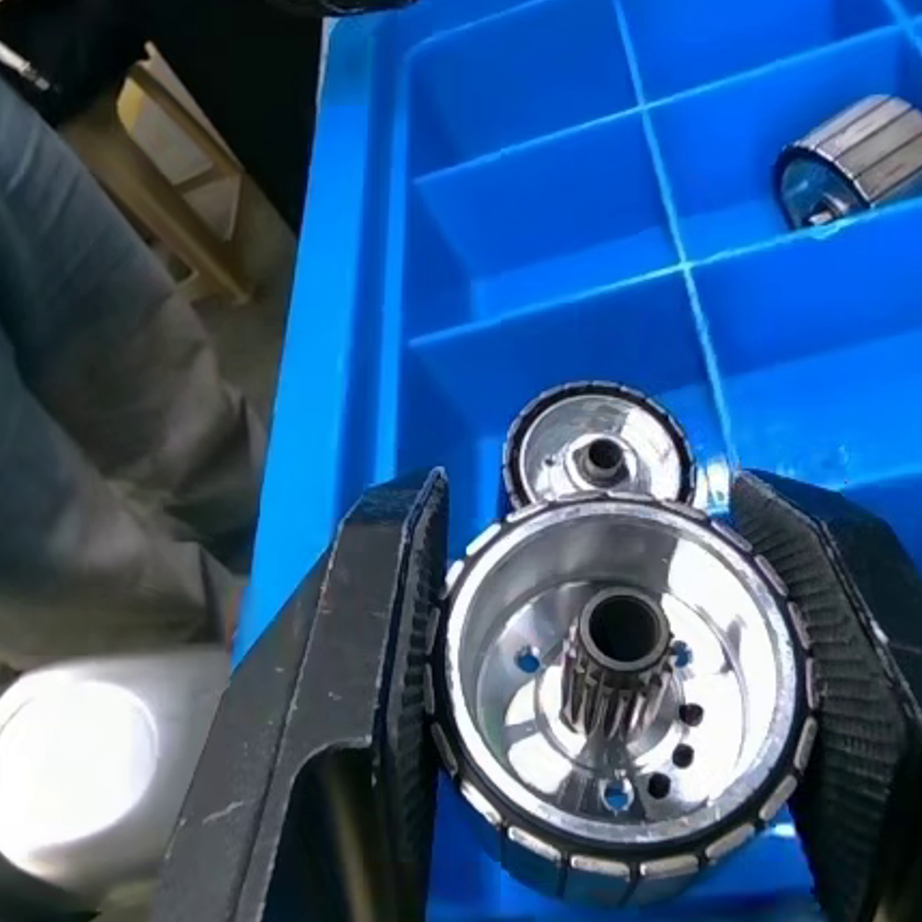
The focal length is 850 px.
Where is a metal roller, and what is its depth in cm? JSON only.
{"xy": [617, 699], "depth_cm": 7.4}
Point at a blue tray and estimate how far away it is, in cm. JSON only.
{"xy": [551, 140], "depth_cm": 18.8}
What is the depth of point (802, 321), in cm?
16.6
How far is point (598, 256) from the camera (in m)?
0.21
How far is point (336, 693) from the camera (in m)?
0.06
